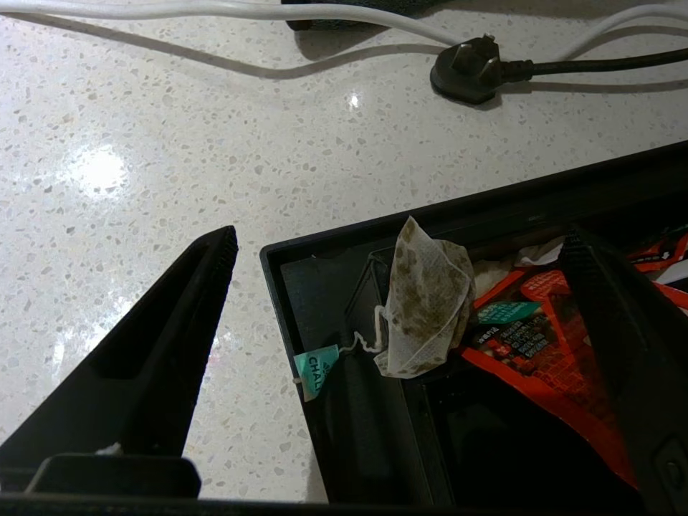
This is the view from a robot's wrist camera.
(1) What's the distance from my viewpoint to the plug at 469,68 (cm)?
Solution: 25.2
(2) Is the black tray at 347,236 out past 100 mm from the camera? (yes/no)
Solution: Yes
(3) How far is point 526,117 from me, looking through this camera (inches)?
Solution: 10.7
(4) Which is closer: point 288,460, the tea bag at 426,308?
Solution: tea bag at 426,308
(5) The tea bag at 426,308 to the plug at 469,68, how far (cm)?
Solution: 18.3
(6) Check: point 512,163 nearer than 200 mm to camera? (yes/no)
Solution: No
